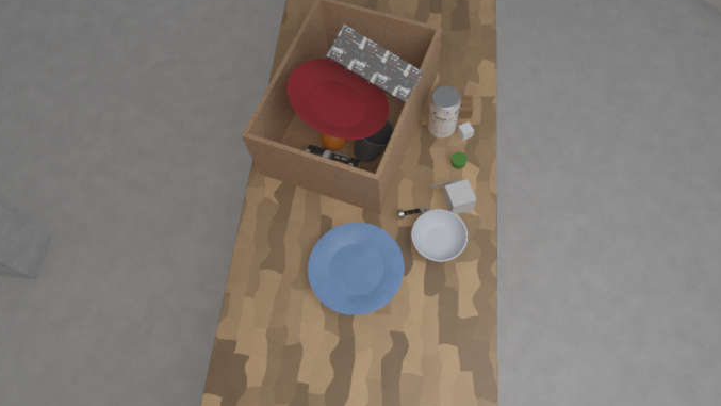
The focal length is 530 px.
Prompt: The can seen at (443, 111) — depth?
Response: approx. 115.3 centimeters

Prompt: what is distance of the plate seen at (337, 100) to the camera
Response: approx. 115.0 centimeters

Prompt: Distance of pixel (111, 82) relative to pixel (259, 120)?
Response: approx. 150.6 centimeters

